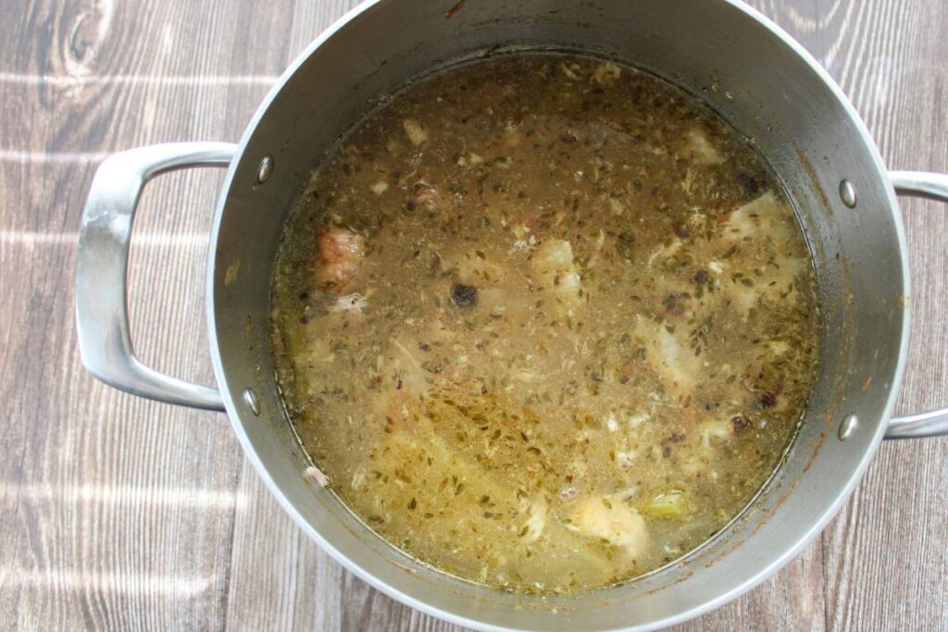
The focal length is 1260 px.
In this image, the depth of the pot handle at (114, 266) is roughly 49.6 centimeters.
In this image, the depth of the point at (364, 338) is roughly 59.3 centimeters.
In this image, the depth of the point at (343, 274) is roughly 59.9 centimeters.
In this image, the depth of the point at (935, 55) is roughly 61.9 centimeters.
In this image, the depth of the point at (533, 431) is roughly 58.7 centimeters.
